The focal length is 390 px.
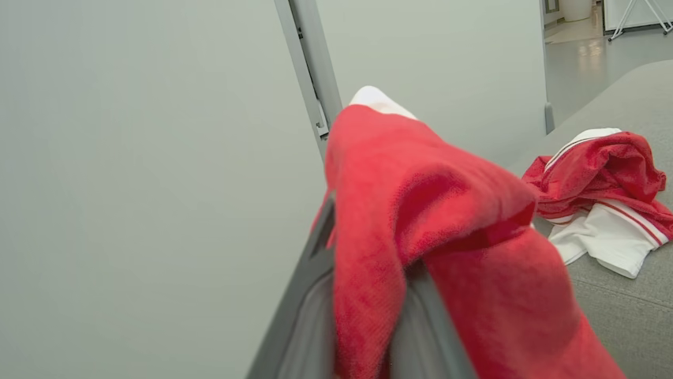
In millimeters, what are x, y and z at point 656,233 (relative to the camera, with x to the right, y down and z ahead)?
(329, 45, 382)

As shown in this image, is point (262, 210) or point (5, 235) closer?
point (5, 235)

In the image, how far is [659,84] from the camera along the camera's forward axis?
2.523 ft

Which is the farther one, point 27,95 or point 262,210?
point 262,210

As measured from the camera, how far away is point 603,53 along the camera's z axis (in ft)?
9.07

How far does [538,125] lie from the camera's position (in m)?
1.26

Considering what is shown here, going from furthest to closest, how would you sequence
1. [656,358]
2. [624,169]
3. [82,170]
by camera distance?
[82,170] > [624,169] > [656,358]

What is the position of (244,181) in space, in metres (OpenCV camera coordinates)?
(-0.145, -0.012, 0.630)

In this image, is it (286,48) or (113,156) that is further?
(286,48)

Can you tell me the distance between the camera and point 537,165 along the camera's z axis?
56.8cm

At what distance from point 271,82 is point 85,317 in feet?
1.40

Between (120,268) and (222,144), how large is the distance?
0.22 meters

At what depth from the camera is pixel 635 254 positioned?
0.38m

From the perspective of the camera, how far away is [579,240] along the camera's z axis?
16.62 inches

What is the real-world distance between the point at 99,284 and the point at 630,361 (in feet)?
2.02

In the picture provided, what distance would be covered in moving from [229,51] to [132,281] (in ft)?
1.18

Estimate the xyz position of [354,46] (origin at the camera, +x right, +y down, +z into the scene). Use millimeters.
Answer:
(36, -272, 735)

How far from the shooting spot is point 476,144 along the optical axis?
103.1cm

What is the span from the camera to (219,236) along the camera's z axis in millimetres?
615

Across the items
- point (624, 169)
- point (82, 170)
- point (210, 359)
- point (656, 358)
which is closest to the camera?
point (656, 358)

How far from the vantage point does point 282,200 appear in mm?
680

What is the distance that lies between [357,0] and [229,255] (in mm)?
516
